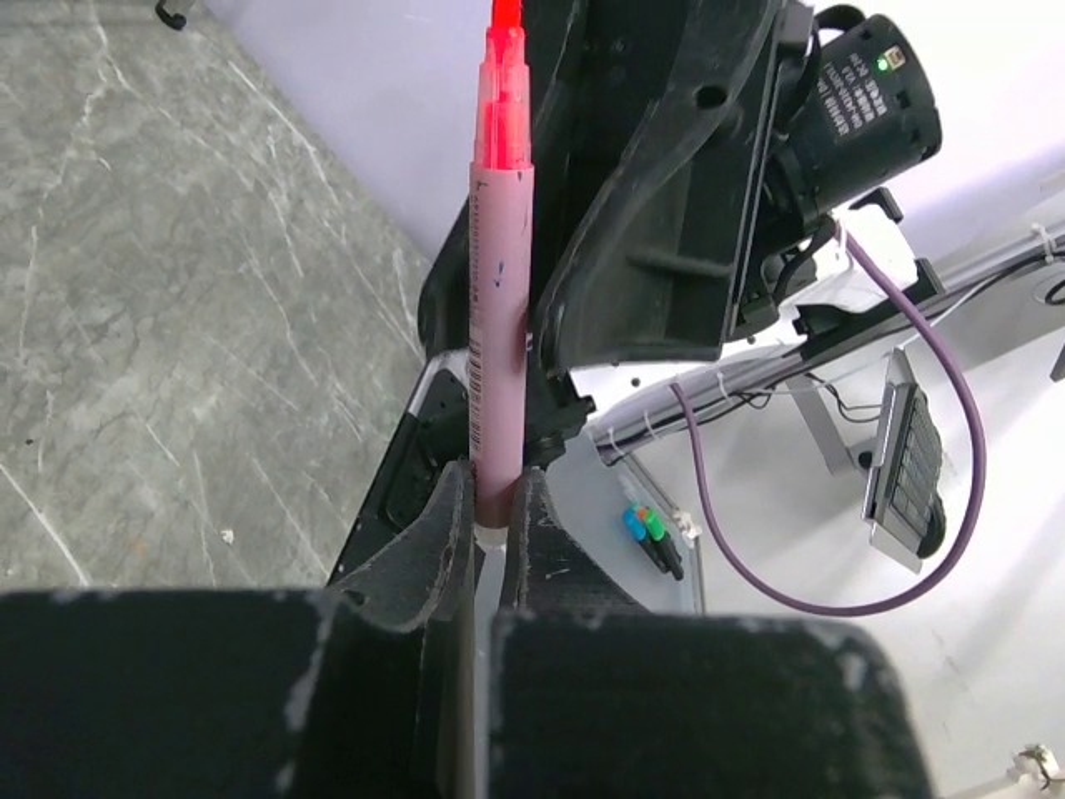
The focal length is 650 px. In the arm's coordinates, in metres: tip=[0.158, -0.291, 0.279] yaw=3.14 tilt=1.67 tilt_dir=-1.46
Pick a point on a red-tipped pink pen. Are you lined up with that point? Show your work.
Red-tipped pink pen: at (501, 170)
Going straight down, the gripper lands at: (10, 750)
Error right in the image ≈ -0.054 m (as if seen from straight overhead; perspective puts the point's pixel right of the landing spot)
Error up in the image ≈ 0.003 m
Image right, in the arm's axes = (cos(yaw), sin(yaw)) = (cos(3.14), sin(3.14)) = (-1.000, 0.002)
Image up, in the arm's axes = (-sin(yaw), cos(yaw)) = (-0.002, -1.000)
Move = error right × image right + error up × image up = -0.054 × (-1.000, 0.002) + 0.003 × (-0.002, -1.000) = (0.054, -0.003) m
New position = tip + move = (0.158, -0.291) + (0.054, -0.003) = (0.212, -0.294) m
Distance to move = √(0.054² + (-0.003)²) = 0.054 m
Lined up (within 0.02 m)? 0.054 ≥ 0.02, so no
